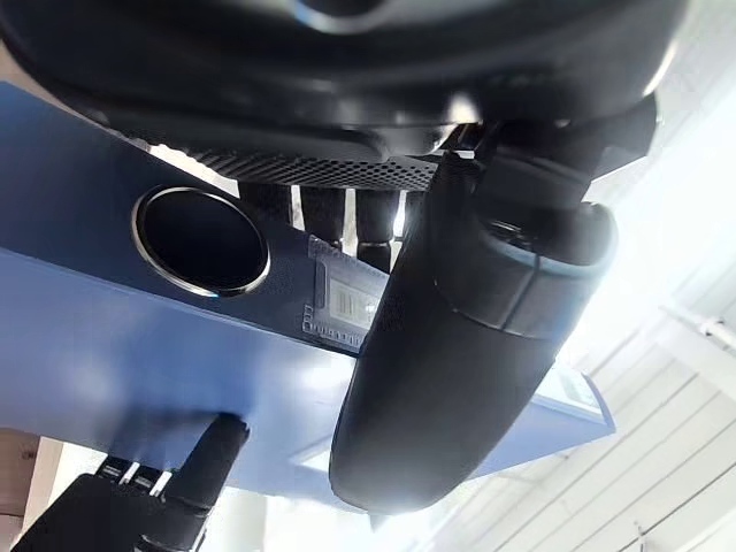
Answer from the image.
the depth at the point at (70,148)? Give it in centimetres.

7.7 centimetres

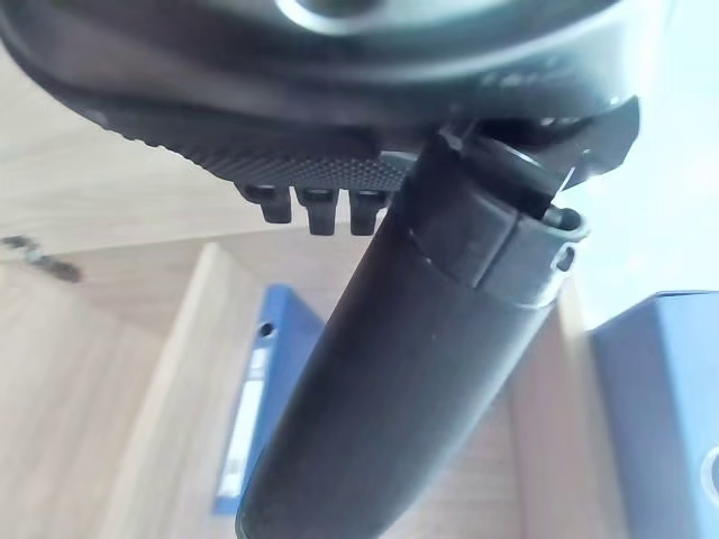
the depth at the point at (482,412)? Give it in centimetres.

6.1 centimetres

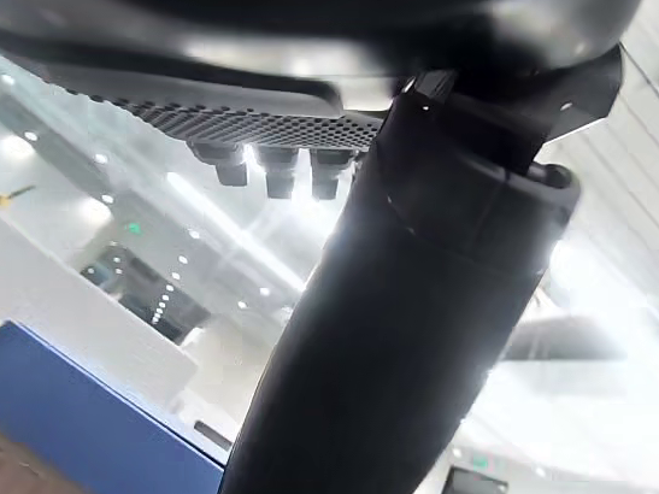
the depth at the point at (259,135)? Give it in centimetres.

8.0 centimetres

